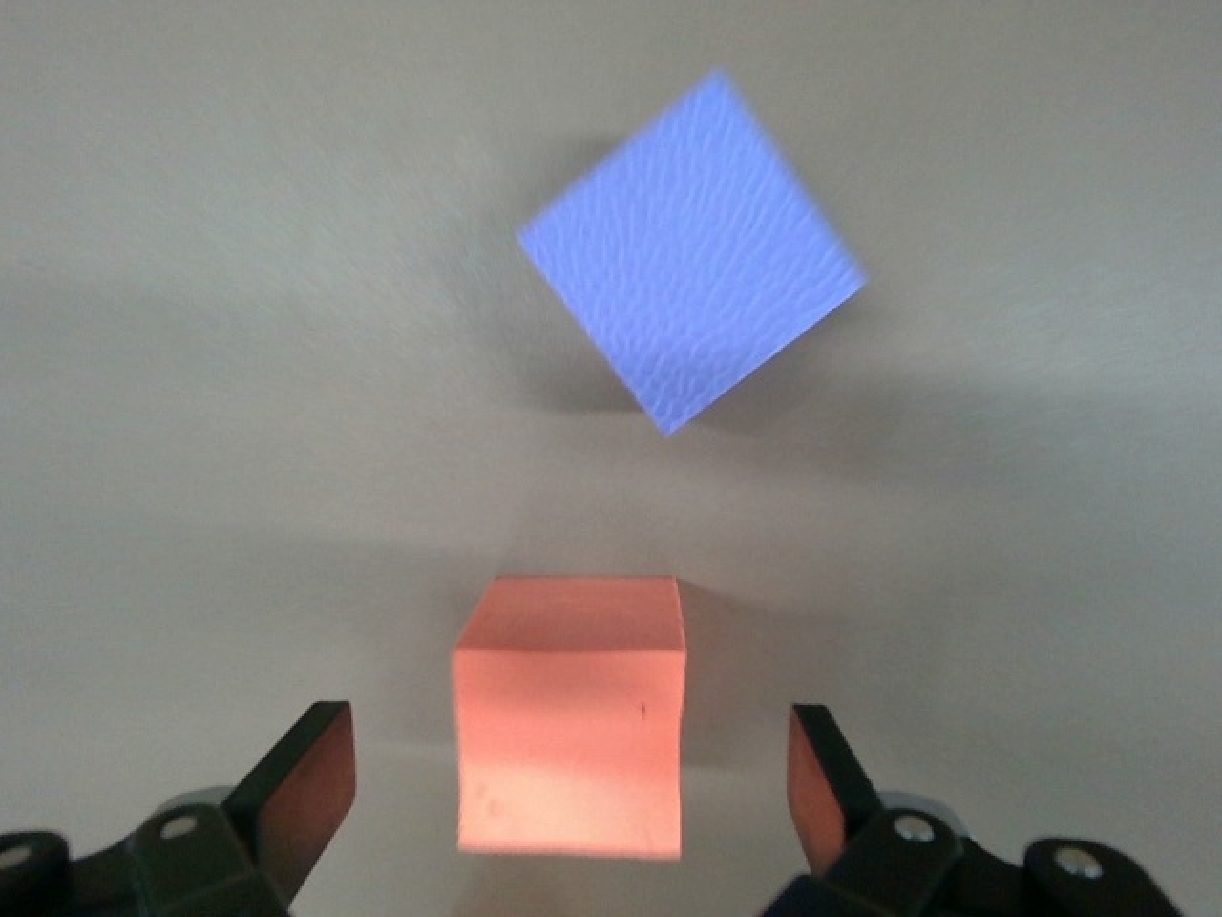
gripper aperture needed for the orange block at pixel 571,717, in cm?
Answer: 6.3
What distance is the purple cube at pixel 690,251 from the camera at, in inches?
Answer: 6.9
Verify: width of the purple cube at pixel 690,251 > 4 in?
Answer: no
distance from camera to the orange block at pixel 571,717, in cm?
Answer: 20.5
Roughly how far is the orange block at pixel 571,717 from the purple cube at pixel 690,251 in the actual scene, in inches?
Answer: 5.0
